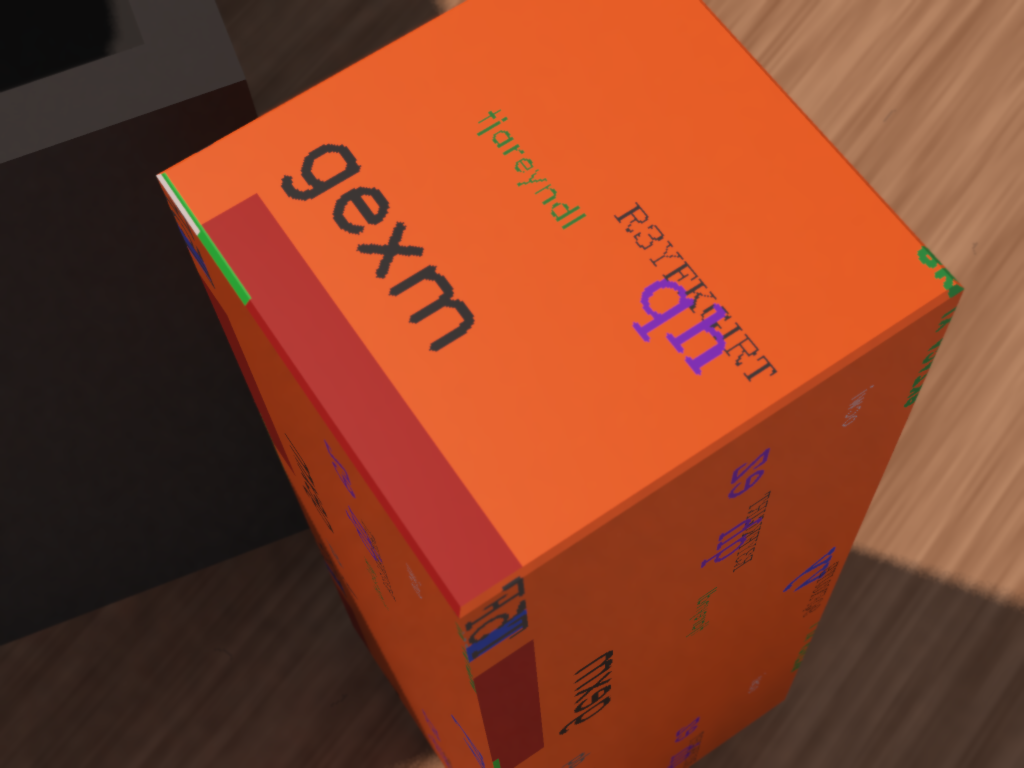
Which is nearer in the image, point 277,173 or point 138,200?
point 277,173

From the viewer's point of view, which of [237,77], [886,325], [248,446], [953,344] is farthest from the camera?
[953,344]

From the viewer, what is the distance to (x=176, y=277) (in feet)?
0.905

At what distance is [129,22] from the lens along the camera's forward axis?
451 millimetres

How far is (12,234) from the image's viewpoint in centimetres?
24.9

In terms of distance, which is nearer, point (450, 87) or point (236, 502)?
point (450, 87)

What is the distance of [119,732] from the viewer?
371mm

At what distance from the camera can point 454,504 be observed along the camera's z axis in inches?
7.23

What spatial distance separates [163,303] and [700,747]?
15.1 centimetres

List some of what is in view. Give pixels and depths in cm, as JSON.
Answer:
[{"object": "box", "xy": [569, 366], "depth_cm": 19.0}]

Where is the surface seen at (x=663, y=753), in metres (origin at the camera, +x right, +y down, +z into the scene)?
(0.030, 0.073, 0.328)

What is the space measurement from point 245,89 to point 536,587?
9.4cm

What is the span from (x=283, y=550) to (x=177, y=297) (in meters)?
0.119

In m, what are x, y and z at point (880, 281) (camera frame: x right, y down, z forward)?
(0.043, -0.012, 0.193)

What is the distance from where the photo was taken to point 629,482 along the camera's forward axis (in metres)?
0.184

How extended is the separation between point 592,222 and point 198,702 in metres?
0.213

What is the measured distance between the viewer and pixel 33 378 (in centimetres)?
28.6

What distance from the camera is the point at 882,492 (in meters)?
0.388
